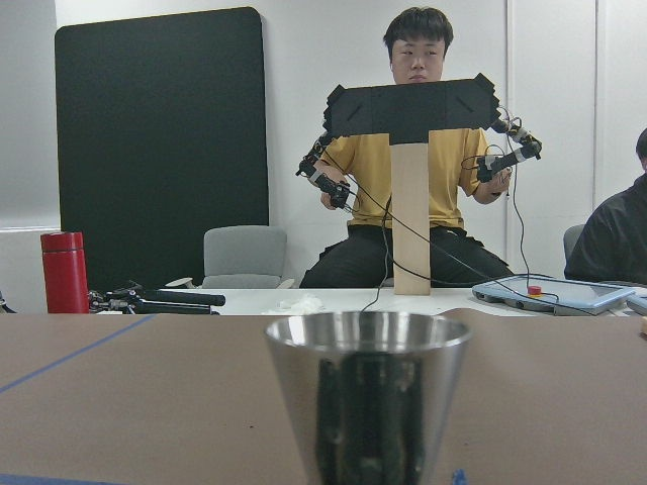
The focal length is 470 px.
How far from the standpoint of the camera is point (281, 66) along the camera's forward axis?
8.141 feet

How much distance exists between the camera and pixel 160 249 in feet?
8.37

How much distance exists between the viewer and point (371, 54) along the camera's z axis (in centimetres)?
242.7

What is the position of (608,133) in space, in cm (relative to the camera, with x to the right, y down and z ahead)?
(141.3, -55.4, 233.3)

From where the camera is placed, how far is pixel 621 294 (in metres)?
1.02

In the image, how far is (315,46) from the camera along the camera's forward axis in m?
2.46

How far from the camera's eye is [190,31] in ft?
8.08

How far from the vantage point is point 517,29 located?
2331 mm

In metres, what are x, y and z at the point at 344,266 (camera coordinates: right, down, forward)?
(0.062, 0.065, 1.449)

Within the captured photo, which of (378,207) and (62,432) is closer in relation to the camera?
(62,432)

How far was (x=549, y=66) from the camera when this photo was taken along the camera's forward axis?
2.33m

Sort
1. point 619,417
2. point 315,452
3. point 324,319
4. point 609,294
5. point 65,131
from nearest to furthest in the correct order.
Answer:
point 315,452
point 324,319
point 619,417
point 609,294
point 65,131

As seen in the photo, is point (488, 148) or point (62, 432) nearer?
point (62, 432)

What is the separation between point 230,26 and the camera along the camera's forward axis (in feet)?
8.01

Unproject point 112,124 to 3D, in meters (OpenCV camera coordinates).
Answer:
(-1.139, -0.649, 2.532)

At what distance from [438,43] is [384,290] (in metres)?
0.81

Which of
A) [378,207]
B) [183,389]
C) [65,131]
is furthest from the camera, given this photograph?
[65,131]

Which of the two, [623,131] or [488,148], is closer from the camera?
[488,148]

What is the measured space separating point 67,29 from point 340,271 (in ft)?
7.22

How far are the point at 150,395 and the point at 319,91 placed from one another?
226.8 centimetres

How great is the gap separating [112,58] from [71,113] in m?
0.38

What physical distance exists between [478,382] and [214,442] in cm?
23.2

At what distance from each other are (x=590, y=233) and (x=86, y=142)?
245.2cm
